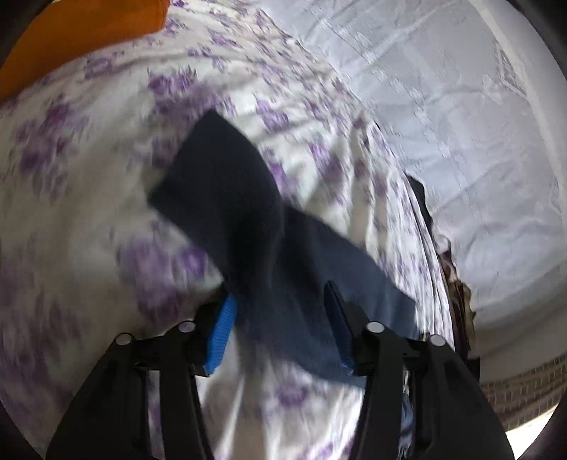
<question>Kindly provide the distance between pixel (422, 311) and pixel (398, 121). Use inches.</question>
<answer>19.9 in.</answer>
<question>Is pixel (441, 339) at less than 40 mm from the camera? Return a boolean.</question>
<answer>False</answer>
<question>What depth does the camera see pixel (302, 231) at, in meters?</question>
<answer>0.141 m.</answer>
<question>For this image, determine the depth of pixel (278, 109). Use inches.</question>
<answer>7.9 in.</answer>
